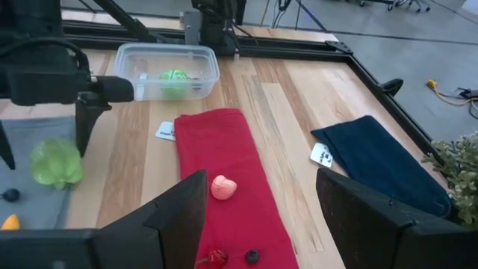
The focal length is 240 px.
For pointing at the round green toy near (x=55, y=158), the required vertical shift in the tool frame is down.
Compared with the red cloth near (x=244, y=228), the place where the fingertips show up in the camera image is higher.
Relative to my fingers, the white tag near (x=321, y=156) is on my right.
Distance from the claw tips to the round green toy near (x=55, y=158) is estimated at 29 centimeters.
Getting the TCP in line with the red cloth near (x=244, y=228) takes 1 centimeter to the left and 15 centimeters down.
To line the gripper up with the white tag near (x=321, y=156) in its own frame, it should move 12 centimeters right and 12 centimeters down.
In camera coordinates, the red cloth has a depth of 29 centimeters.
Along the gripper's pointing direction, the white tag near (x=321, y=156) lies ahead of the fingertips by 27 centimeters.
